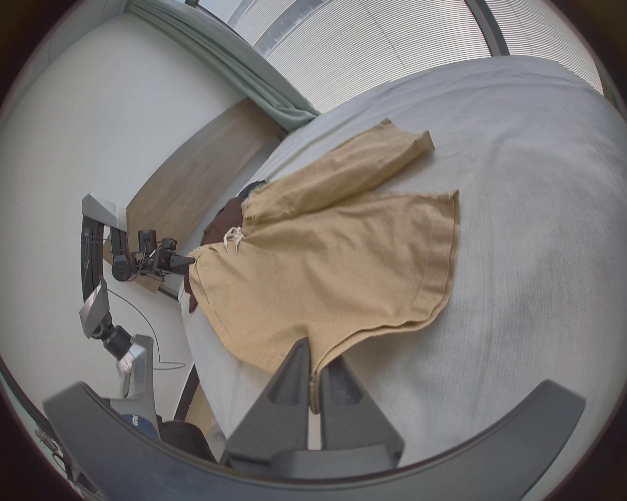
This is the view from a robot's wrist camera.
Input: At what distance from the camera does the point at (269,309) appear (inches)?
Output: 8.3 in
Input: Taking 5 in as the threshold, is the point at (371,143) beyond it from the camera?
Output: Yes
Input: Tell me the depth offset from the point at (233,267) to the point at (252,143). Answer in inches.
Output: 29.8 in
Input: distance camera the point at (342,148)
Answer in inches.
Output: 13.4 in
Input: Camera distance of the point at (297,320) (inches)?
Output: 6.9 in
Input: How much is the distance from the point at (269,309) to the point at (371,143) (inches)?
Output: 13.5 in
Input: Tell me how far it is between the point at (233,267) and the point at (297,320). Answer in inches.
Output: 7.9 in
Input: Could you estimate how far the point at (378,156) is from the camera (inches)?
Output: 8.5 in
